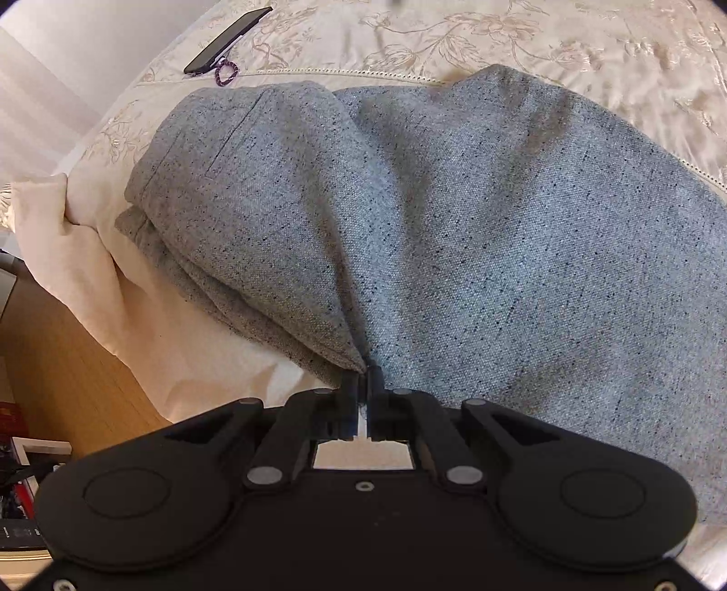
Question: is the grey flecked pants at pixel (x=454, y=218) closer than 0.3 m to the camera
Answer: yes

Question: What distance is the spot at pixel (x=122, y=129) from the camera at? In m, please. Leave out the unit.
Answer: 0.372

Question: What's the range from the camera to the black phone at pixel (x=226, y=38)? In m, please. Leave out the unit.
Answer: 0.380

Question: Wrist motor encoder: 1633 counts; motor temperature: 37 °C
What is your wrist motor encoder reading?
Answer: My wrist motor encoder reads 1633 counts.

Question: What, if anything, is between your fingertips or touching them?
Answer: My fingertips are pinching the edge of a grey flecked piece of fabric.

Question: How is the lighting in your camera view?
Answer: Bright enough to see clearly

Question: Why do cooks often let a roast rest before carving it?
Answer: Resting helps the meat hold on to its juices when it is cut.

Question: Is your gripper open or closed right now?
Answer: My gripper is nearly closed, with its fingertips close together.

